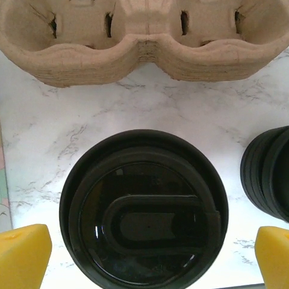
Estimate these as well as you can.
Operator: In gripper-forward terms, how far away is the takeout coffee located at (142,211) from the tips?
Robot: about 2.1 centimeters
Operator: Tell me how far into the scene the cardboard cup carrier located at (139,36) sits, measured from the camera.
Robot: about 15.8 centimeters
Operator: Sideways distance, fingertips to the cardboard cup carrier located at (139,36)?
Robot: left: 1.0 centimeters
